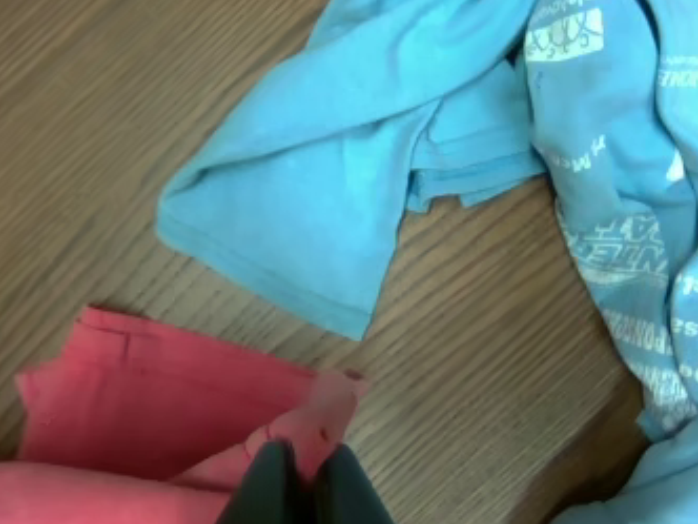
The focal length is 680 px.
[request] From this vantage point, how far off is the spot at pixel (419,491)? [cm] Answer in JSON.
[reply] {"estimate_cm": 36.3}
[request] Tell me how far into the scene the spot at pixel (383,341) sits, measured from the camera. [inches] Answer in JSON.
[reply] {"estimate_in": 14.3}
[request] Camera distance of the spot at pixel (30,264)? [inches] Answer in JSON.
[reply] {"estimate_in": 14.7}
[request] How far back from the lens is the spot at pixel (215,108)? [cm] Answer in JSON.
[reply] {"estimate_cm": 36.8}
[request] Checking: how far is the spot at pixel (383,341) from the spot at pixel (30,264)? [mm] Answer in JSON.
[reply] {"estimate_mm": 202}
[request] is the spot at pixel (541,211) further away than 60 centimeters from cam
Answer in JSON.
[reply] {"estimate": false}
